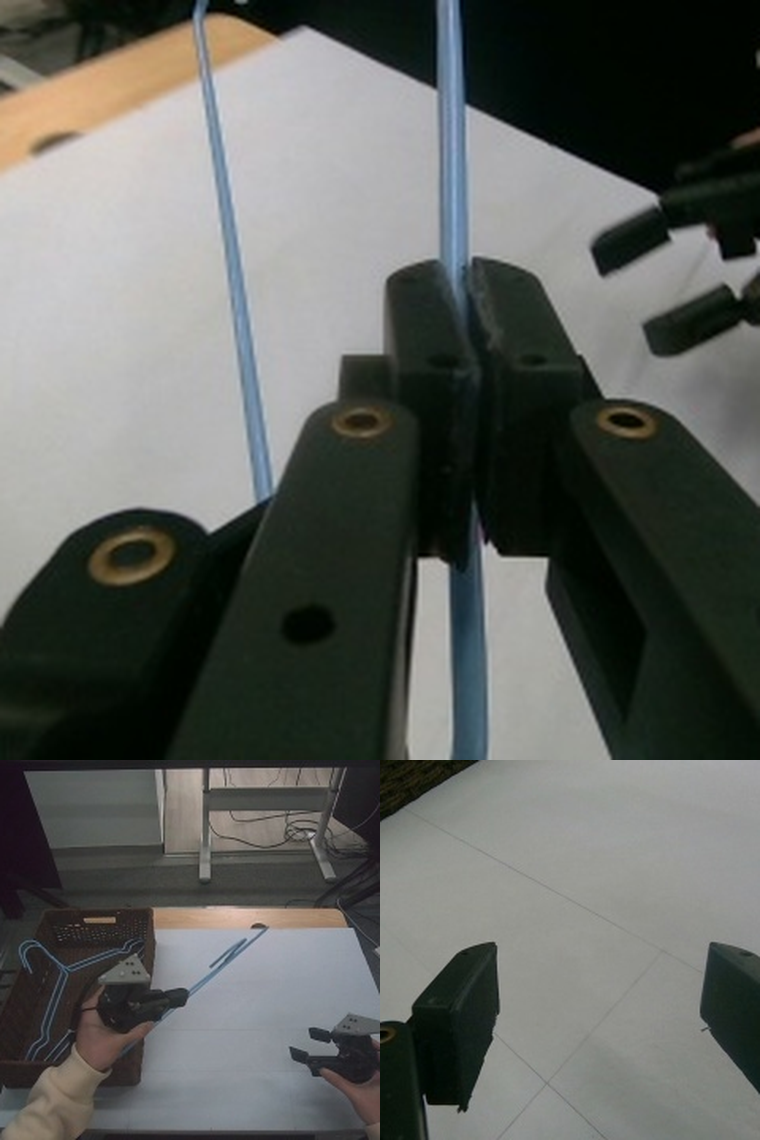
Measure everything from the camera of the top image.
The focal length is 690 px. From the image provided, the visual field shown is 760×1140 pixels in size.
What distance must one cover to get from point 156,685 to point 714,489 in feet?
0.178

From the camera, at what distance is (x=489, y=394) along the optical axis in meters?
0.090

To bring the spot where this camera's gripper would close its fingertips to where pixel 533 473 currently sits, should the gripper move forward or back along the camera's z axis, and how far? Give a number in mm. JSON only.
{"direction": "back", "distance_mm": 20}

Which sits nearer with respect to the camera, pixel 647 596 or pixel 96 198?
pixel 647 596

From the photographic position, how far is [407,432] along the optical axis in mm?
80

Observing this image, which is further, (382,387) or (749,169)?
(749,169)

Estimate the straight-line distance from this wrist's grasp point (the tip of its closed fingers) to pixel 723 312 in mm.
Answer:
233

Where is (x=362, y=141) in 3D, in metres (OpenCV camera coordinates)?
(-0.012, -0.178, 0.511)

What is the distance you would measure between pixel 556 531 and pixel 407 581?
1.29 inches

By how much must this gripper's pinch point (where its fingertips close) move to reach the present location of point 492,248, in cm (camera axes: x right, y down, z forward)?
(6.6, -8.3, 34.6)

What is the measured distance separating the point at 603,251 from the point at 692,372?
0.354ft

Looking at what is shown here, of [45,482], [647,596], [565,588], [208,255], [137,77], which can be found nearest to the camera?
[647,596]

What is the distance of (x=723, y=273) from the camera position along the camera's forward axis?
18.49 inches

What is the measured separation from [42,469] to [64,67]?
5.627ft

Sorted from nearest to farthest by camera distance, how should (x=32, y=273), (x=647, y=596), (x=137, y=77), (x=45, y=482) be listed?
(x=647, y=596)
(x=45, y=482)
(x=32, y=273)
(x=137, y=77)

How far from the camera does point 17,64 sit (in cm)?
166.6

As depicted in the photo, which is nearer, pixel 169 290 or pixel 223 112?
pixel 169 290

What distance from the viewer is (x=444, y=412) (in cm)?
8.8

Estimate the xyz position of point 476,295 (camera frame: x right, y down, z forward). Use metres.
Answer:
(0.015, -0.013, 0.107)

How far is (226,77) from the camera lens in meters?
0.541

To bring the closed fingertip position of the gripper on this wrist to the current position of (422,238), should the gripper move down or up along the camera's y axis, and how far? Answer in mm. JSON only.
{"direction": "up", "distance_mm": 88}

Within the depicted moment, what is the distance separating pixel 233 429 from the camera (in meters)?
0.337

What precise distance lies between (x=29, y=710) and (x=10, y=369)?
333 millimetres

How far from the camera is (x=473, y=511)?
0.095 metres

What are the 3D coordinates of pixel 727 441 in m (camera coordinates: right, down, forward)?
(0.194, 0.035, 0.376)

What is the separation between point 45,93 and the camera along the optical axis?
1.732 feet

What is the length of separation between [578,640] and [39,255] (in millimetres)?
391
